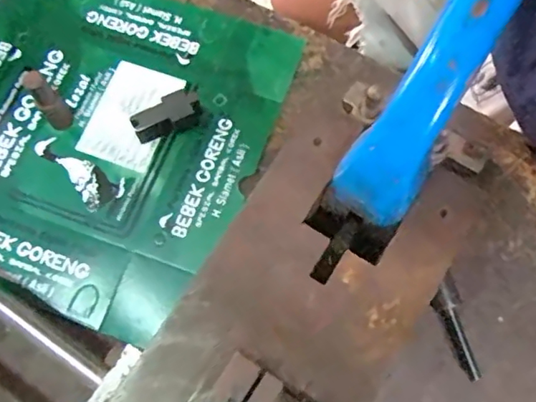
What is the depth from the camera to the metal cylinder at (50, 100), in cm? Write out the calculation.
Opposite edges: (24, 73), (69, 127)
Actual size across the line of sight ~ 5.5 cm
Size in pixels = sqrt((69 - 24)**2 + (127 - 73)**2) = 70 px
Focal length ~ 540 px
Distance = focal length * actual size / size in pixels = 540 * 5.5 / 70 = 42.4 cm
